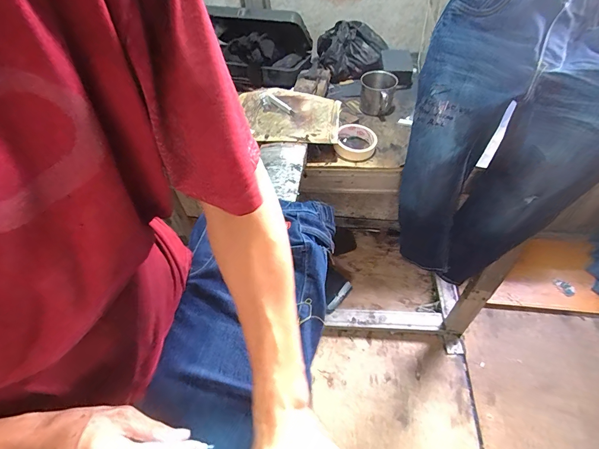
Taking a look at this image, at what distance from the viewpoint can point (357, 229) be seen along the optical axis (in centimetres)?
157.8

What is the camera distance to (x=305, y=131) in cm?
69.5

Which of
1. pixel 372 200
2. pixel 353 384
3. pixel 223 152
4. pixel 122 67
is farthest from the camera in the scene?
pixel 372 200

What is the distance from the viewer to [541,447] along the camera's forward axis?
3.450 ft

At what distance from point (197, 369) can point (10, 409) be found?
0.176 m

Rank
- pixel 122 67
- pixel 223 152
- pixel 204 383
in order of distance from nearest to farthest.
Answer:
pixel 122 67, pixel 223 152, pixel 204 383

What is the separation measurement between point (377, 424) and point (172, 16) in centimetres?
127.6

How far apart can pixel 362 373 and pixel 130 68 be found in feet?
4.117

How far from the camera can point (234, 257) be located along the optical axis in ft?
1.137

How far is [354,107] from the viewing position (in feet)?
2.731

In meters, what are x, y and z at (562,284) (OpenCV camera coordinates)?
(1.082, 0.246, 1.367)

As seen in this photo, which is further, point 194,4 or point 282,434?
point 282,434

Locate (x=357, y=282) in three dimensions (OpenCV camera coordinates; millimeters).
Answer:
(256, 255, 1458)

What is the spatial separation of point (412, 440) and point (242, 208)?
1173mm

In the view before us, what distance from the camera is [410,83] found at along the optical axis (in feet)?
2.897

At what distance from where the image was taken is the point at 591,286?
1.353 meters

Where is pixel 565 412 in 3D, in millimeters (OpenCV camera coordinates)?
(893, 631, 1116)

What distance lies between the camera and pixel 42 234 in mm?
223

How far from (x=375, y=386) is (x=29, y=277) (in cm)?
120.3

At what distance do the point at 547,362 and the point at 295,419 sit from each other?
1.276 metres

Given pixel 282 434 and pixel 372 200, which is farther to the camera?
pixel 372 200

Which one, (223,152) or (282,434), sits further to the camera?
(282,434)

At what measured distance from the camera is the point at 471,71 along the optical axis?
0.539 metres
